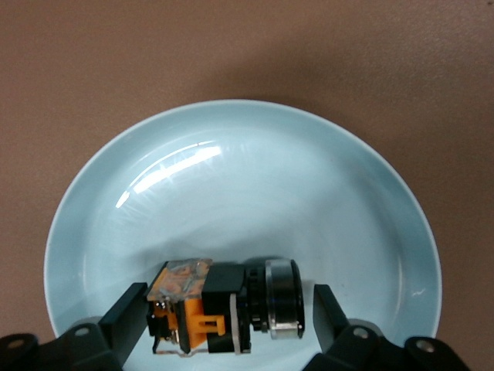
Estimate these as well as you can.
(1) Find: distance between gripper tips and the light blue plate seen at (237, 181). Answer in a sentence.
Solution: Measured at the fingertips, my distance to the light blue plate is 6.9 cm.
